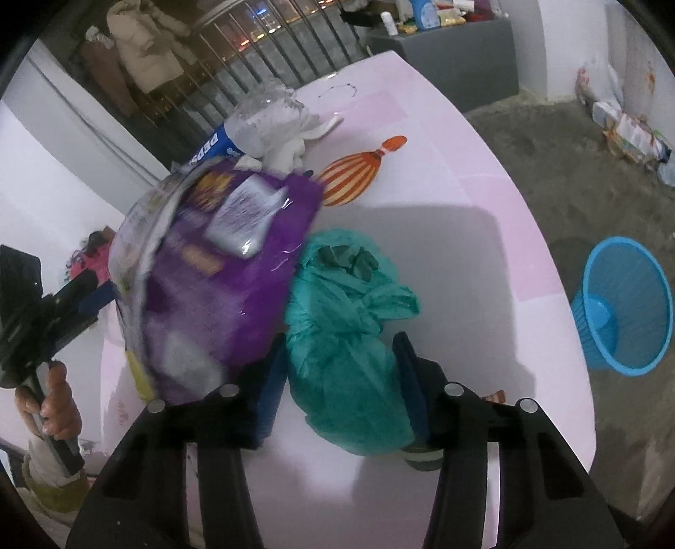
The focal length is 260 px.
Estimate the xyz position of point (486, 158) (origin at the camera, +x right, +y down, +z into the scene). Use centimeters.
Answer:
(12.3, -10.3, 17.9)

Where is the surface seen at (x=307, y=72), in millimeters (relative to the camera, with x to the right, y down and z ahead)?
(-310, -1798, 1692)

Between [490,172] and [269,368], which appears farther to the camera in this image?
[490,172]

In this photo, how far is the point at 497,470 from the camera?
0.093m

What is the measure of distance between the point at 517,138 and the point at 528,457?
1.032 meters

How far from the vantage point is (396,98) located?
266mm

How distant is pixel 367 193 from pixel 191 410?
0.663 ft

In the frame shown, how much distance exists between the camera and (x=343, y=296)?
113mm

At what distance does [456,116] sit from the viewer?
0.703ft

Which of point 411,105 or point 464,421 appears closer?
point 464,421

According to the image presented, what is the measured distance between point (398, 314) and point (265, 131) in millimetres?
217

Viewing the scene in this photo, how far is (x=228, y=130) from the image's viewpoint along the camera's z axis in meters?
0.211

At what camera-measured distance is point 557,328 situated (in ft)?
0.369

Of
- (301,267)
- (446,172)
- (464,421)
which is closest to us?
(464,421)

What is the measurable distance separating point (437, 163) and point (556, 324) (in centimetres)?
15.9

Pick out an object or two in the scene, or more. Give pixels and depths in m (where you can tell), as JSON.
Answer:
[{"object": "purple bag", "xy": [220, 270]}, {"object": "blue waste basket", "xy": [625, 304]}, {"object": "grey cabinet", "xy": [456, 55]}, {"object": "table", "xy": [464, 254], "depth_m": 0.156}, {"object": "crumpled green plastic bag", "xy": [350, 338], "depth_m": 0.108}]

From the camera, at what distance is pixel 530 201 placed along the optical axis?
582 mm

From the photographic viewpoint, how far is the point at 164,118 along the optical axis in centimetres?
161.5
